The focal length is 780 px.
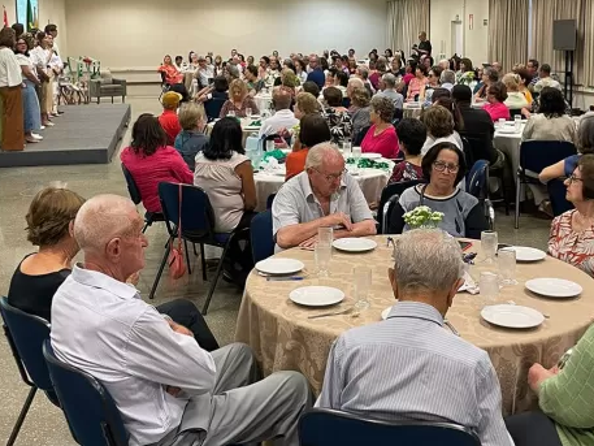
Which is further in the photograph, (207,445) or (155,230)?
(155,230)

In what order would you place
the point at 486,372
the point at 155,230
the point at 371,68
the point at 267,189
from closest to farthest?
the point at 486,372 → the point at 267,189 → the point at 155,230 → the point at 371,68

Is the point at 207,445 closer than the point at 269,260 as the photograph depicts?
Yes

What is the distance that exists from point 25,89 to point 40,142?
2.72 ft

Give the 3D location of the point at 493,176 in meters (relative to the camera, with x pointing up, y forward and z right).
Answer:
(0.47, 7.77, 1.96)

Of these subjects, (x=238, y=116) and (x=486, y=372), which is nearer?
(x=486, y=372)

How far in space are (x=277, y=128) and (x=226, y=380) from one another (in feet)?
15.7

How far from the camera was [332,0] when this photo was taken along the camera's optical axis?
27.5 m

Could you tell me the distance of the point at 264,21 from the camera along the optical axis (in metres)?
27.3

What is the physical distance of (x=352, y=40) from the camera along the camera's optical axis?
27.8 metres

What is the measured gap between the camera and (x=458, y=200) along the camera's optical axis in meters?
4.03

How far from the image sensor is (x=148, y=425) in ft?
7.54

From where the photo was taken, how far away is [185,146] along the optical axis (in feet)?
22.8

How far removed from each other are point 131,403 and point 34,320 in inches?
22.8

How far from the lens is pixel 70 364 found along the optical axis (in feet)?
7.26

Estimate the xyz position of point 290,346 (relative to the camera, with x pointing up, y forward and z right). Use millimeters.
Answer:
(-437, 2748, -23)

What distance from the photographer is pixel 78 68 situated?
22.4 meters

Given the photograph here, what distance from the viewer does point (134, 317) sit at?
219 centimetres

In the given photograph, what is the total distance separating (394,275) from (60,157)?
9539 mm

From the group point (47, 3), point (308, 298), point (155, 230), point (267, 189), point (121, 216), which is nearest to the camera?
point (121, 216)

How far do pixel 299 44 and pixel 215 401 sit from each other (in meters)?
26.0

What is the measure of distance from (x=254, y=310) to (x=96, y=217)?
2.80 feet

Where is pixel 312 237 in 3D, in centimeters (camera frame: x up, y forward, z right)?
(-7, 387, 8)
